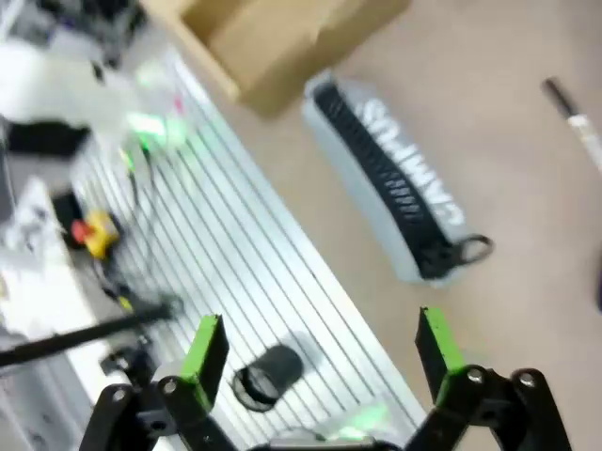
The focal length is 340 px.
<question>Quick one: depth of pixel <20, 351>?</question>
<answer>about 0.272 m</answer>
<question>how far away is pixel <417, 74> from the camera in this shot</question>
<answer>about 0.346 m</answer>
<question>Hey, which is nearer the camera, pixel <397, 63> or pixel <267, 356>?</question>
<answer>pixel <397, 63></answer>
<question>how far away is pixel <20, 145> from the camera in this shot</question>
<answer>about 1.422 m</answer>
<question>What's the depth of pixel <580, 178> in this frame?</question>
<answer>about 0.278 m</answer>
<question>Work out how far pixel <471, 84> is from the camera's viewpoint.</question>
<answer>about 0.323 m</answer>
